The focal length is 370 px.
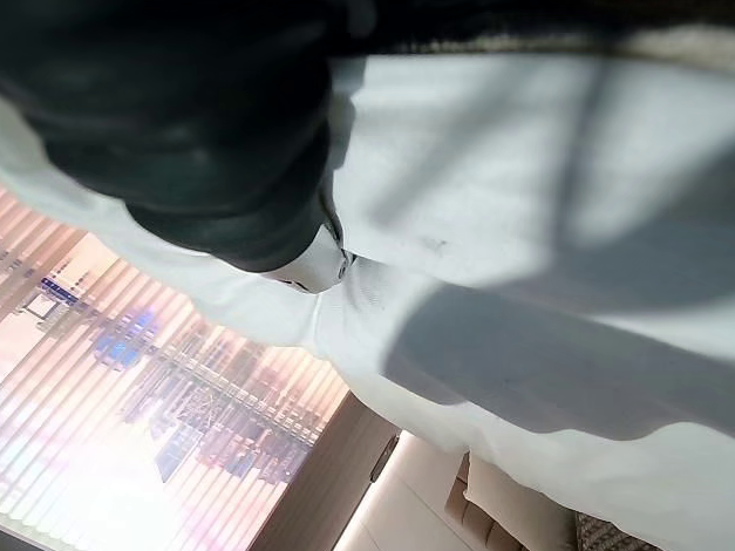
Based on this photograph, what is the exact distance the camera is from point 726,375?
9.2 cm

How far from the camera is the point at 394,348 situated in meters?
0.146

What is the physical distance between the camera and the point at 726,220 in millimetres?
67

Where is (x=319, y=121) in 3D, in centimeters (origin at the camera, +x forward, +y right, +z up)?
(7.0, -0.9, 2.9)

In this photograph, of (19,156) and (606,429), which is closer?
(19,156)

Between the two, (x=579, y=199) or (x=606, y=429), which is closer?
(x=579, y=199)

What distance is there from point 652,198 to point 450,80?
0.133ft

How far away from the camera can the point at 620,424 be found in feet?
0.402

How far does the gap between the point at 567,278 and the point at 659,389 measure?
2.03 inches

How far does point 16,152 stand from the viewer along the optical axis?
0.303 feet

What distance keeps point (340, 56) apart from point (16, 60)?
1.86 inches

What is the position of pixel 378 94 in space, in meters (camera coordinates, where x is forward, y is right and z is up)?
(0.073, 0.002, 0.034)

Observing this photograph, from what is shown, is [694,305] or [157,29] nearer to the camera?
[157,29]

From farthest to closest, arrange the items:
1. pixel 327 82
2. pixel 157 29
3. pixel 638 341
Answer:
pixel 638 341
pixel 327 82
pixel 157 29

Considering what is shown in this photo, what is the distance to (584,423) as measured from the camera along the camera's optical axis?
131 millimetres

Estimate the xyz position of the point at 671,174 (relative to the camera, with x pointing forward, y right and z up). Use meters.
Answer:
(0.064, 0.050, 0.017)

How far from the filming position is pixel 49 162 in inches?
2.56

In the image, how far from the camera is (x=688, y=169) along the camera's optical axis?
0.205 feet

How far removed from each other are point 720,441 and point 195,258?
0.587ft

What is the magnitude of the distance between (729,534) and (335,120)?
20.5 centimetres

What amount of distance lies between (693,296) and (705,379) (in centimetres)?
3.3

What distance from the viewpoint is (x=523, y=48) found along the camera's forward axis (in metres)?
0.057

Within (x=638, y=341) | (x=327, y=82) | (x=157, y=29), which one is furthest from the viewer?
(x=638, y=341)
